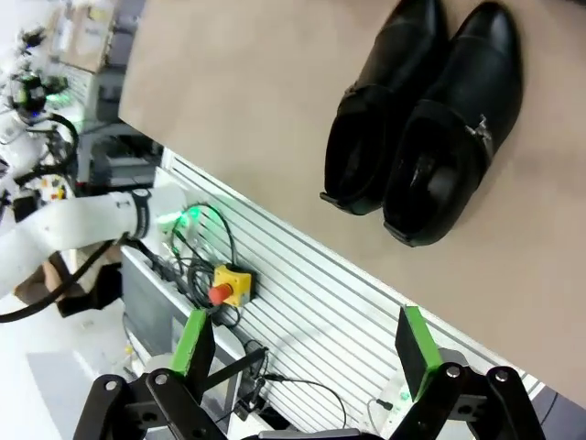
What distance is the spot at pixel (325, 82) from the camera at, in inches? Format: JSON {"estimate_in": 15.9}
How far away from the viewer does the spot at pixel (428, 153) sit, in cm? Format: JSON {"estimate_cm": 25.6}
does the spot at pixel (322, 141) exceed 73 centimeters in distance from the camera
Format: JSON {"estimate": false}
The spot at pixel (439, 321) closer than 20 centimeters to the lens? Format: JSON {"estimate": false}
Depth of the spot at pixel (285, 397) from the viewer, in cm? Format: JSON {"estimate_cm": 73.7}
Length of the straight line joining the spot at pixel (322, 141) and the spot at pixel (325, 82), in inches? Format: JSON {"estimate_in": 3.1}
